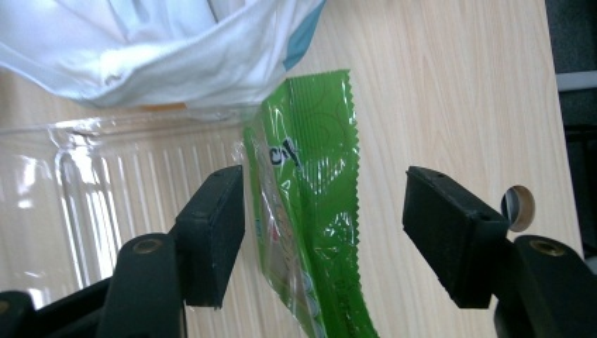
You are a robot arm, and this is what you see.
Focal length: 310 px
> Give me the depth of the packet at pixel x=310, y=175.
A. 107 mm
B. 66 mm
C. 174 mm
A.
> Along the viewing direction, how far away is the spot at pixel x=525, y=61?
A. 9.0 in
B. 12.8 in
B.
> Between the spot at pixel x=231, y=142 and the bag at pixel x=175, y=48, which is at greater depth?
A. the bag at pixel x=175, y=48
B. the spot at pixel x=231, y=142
B.
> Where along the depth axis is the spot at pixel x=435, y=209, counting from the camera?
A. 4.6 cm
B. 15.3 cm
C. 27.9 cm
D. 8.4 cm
D.
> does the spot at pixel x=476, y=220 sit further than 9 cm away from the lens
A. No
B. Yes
A.
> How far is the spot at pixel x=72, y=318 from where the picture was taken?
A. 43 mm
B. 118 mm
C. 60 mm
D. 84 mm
C.
